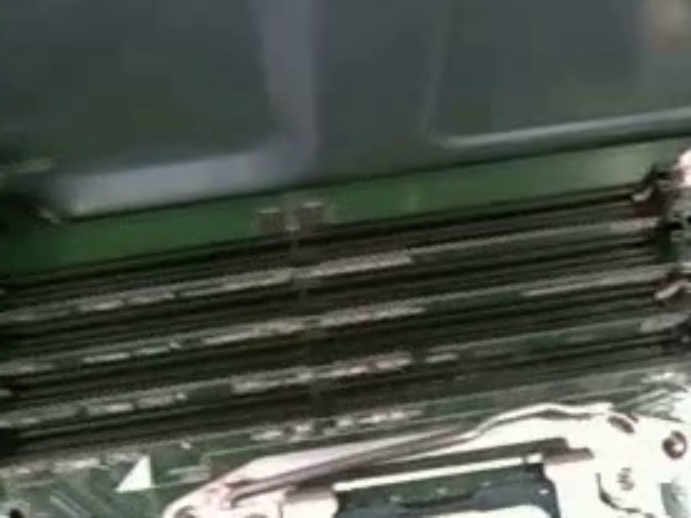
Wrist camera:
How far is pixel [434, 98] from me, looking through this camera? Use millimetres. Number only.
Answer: 181
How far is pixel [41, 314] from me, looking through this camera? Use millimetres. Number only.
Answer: 193
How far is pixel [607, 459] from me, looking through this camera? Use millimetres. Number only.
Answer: 184
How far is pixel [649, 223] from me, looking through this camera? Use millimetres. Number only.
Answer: 197
